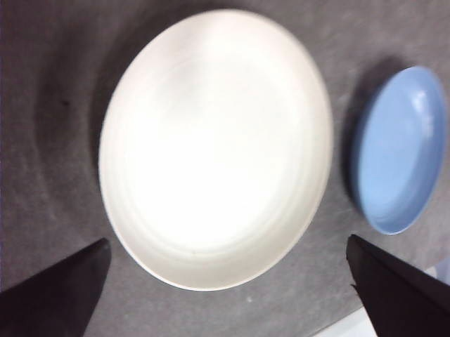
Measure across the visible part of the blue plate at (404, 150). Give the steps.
True size ≈ 19.2 cm
Opposite edges: (378, 231), (419, 66)
Size in pixels = √((419 − 378)² + (231 − 66)²) = 170 px
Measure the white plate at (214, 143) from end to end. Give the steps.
True size ≈ 20.3 cm
Opposite edges: (171, 284), (260, 16)
Size in pixels = √((260 − 171)² + (284 − 16)²) = 282 px
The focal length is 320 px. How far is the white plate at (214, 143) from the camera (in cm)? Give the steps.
Depth = focal length × true size ÷ size in pixels = 320 × 20.3 ÷ 282 = 23.0 cm
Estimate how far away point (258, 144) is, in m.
0.278
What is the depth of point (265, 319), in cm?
32.4
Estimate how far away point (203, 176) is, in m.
0.251
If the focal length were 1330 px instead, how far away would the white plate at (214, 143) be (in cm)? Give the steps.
Depth = focal length × true size ÷ size in pixels = 1330 × 20.3 ÷ 282 = 95.7 cm
